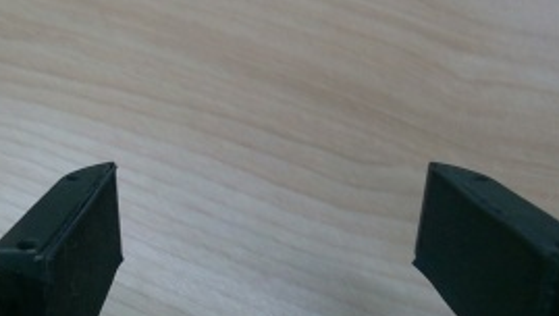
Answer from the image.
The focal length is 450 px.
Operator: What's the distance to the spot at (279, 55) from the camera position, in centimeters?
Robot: 18.2
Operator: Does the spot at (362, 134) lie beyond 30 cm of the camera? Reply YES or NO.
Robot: NO
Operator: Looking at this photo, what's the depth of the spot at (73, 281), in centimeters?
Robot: 7.2
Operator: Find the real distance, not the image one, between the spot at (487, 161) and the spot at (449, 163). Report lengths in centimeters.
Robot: 1.3
